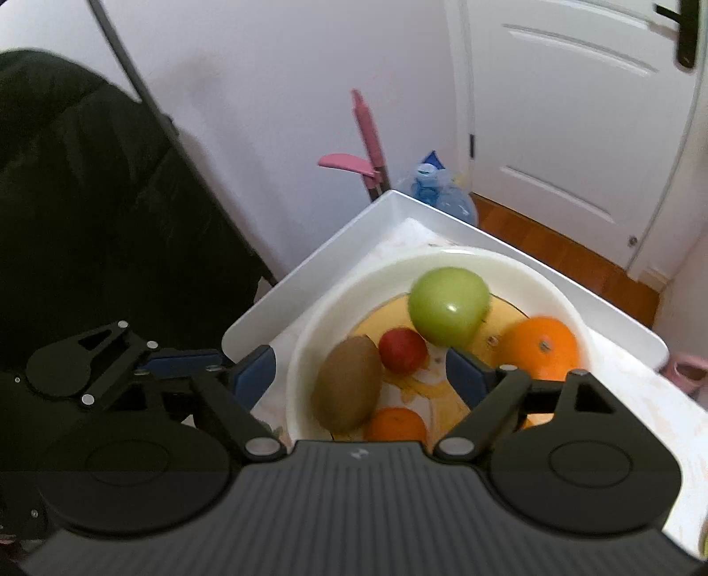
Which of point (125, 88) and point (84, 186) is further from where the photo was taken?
point (125, 88)

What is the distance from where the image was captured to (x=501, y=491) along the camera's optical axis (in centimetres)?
4.3

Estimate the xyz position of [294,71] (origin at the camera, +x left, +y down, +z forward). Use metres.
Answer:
(0.139, -0.451, 0.620)

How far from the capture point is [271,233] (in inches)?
32.13

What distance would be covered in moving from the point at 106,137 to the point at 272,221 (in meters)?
0.50

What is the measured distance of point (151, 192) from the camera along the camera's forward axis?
40.7 cm

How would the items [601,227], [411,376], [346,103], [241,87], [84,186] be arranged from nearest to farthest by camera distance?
[411,376] → [84,186] → [241,87] → [346,103] → [601,227]

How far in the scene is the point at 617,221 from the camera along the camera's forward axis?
883 mm

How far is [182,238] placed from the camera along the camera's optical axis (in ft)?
1.56

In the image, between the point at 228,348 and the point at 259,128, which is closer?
the point at 228,348

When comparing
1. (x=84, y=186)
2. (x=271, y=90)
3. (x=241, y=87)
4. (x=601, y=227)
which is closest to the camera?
(x=84, y=186)

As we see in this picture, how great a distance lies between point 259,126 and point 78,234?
46.1 centimetres

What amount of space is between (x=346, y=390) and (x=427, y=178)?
698 mm

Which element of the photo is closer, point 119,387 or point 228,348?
point 119,387

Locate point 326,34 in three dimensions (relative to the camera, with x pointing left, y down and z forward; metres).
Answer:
(0.071, -0.557, 0.613)

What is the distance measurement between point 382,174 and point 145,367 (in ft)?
1.27

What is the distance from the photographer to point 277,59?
57.5cm

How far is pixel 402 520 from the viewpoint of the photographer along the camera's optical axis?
0.130 feet

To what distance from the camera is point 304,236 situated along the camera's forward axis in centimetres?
90.3

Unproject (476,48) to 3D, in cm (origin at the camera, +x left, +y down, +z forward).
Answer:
(-39.0, -74.7, 84.5)

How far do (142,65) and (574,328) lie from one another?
2.249 ft

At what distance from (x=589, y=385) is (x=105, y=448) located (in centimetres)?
12.1

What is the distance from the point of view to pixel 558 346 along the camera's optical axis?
16.1 centimetres
